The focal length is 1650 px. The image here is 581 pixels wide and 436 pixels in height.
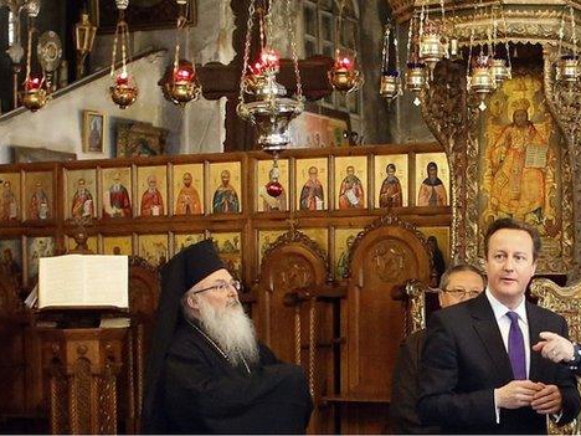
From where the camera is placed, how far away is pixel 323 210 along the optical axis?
13.2 m

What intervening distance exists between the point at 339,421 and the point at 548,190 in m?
3.17

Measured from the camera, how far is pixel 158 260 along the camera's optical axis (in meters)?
14.1

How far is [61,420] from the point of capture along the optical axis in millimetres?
11405

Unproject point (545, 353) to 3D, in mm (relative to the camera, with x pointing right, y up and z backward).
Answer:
(785, -417, -5080)

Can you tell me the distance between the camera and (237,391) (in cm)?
662

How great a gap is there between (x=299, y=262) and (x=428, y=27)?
362 cm

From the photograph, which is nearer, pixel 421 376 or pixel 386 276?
pixel 421 376

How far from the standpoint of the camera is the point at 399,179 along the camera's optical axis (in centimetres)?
1289

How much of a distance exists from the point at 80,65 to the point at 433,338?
14.8 meters

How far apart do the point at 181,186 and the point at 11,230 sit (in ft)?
5.80

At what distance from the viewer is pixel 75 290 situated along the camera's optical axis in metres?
11.2

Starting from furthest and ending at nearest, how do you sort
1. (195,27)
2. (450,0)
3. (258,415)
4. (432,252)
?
(195,27)
(432,252)
(450,0)
(258,415)

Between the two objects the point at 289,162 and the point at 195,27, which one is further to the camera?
the point at 195,27

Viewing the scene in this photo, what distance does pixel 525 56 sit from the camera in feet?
36.2

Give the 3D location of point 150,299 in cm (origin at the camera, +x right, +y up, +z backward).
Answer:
(-117, -69, -1387)

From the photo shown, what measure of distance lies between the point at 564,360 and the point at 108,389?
6572 millimetres

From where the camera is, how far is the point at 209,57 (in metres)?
20.1

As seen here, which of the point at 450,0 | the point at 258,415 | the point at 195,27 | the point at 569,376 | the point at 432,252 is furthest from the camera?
the point at 195,27

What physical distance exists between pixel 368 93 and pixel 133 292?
11.3 metres

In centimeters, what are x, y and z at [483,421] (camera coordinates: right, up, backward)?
(62, -65, -531)

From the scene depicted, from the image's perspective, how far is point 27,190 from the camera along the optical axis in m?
14.6

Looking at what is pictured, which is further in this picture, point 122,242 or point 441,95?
point 122,242
